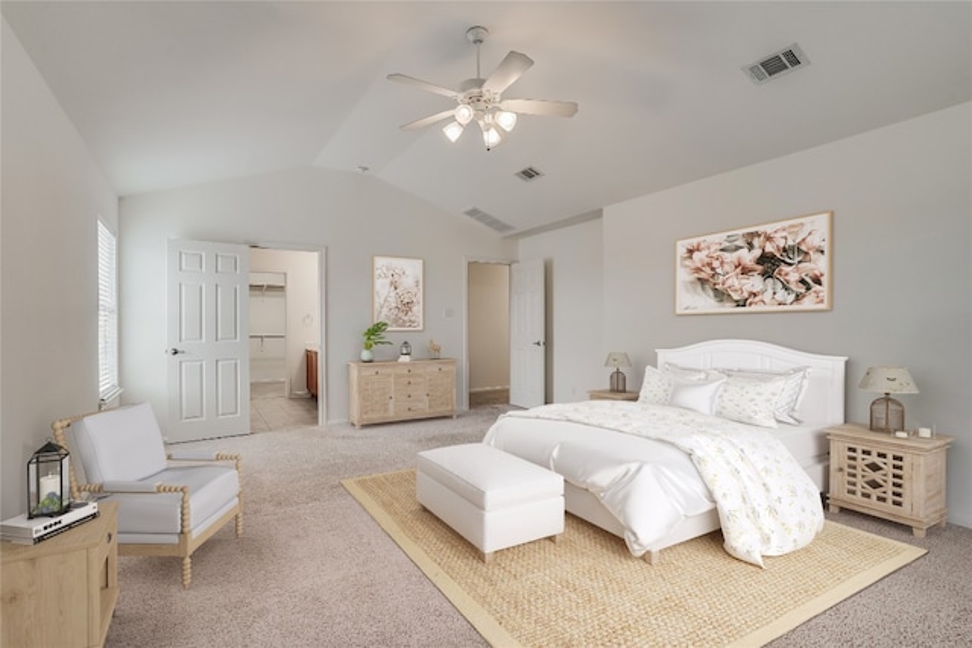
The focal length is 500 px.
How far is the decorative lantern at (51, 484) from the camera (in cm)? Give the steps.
Endpoints: (48, 441), (49, 516)
Real size ≈ 30.4 cm
Size in the image = √((49 - 48)² + (516 - 441)²) = 75 px
Depth = focal length × real size / size in the image = 500 × 30.4 / 75 = 202.7 cm
